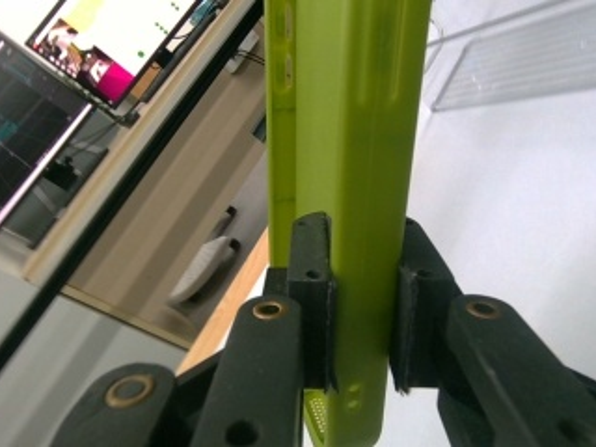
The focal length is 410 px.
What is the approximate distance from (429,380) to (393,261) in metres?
0.025

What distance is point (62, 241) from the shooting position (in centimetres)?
124.8

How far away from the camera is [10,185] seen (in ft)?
5.047

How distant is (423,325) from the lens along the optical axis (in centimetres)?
7.6

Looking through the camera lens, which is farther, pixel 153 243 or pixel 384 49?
pixel 153 243

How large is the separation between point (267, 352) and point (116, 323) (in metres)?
1.467

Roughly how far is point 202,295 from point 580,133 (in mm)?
1934

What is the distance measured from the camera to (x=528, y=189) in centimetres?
26.4

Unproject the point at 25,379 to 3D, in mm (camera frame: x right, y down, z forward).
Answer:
(-829, 473, 1244)

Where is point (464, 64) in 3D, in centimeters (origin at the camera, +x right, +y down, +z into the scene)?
(16.6, -15.9, 39.6)

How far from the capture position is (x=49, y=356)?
1271mm

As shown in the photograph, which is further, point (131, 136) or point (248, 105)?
point (248, 105)

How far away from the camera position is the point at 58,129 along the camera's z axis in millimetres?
1588

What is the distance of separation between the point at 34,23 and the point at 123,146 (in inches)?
26.45

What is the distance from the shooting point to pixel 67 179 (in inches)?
67.05

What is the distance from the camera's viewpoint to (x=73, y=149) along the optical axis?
6.151ft

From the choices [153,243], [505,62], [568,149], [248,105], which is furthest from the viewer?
[248,105]
